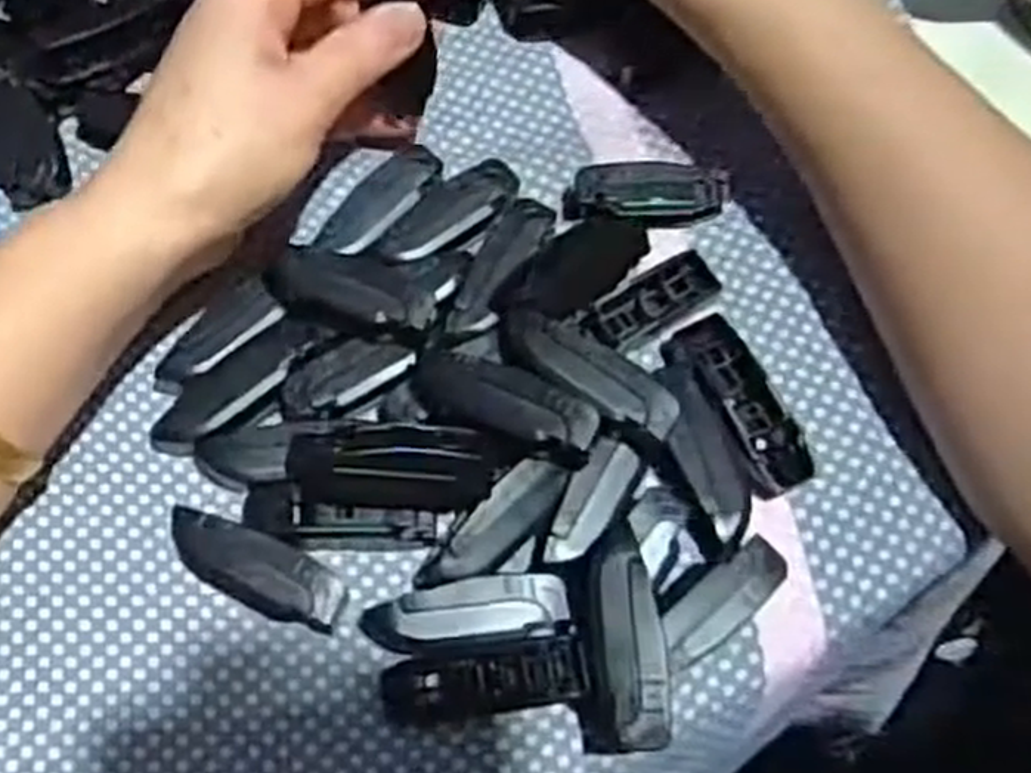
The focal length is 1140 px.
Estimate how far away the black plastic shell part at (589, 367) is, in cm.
32.5
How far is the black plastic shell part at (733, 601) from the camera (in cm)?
31.2
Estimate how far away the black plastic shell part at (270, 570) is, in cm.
32.6
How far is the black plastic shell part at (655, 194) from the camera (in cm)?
36.9
